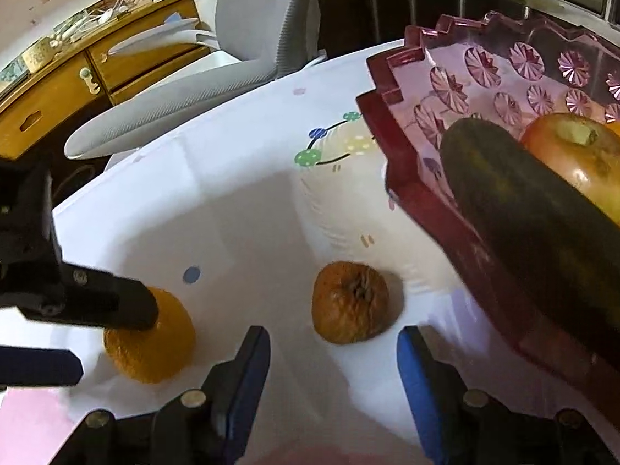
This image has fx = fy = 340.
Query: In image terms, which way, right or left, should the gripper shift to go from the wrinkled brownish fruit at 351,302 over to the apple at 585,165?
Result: right
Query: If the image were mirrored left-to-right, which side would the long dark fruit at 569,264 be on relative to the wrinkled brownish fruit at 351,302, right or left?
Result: left
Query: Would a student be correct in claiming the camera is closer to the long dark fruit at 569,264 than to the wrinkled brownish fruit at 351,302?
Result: yes
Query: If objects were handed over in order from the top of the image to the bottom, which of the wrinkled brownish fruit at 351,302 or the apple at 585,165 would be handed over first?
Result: the apple
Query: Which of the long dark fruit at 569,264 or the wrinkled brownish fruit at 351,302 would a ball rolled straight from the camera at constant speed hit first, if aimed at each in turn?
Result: the long dark fruit
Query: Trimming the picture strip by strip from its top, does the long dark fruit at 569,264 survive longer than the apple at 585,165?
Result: yes
